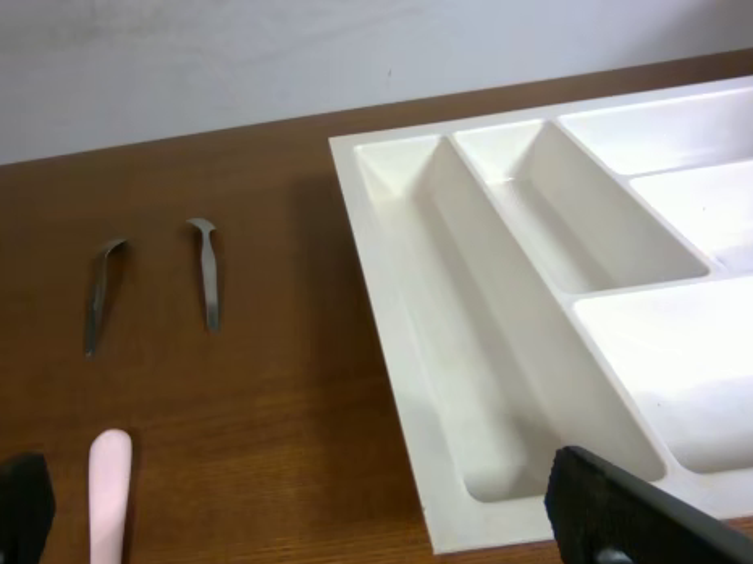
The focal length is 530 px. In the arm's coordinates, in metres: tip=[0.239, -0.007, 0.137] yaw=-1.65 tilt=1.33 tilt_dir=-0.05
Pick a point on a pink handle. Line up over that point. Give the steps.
Pink handle: pixel (110, 450)
Going straight down, the gripper lands: below the image
Error right in the image ≈ -0.119 m
Error up in the image ≈ 0.104 m
Image right, in the arm's axes = (cos(yaw), sin(yaw)) = (cos(-1.65), sin(-1.65)) = (-0.079, -0.997)
Image up, in the arm's axes = (-sin(yaw), cos(yaw)) = (0.997, -0.079)
Move = error right × image right + error up × image up = -0.119 × (-0.079, -0.997) + 0.104 × (0.997, -0.079) = (0.113, 0.110) m
New position = tip + move = (0.239, -0.007) + (0.113, 0.110) = (0.352, 0.103) m
Distance to move = √(0.113² + 0.110²) = 0.158 m
Lined up already (within 0.02 m)? 0.158 ≥ 0.02, so no
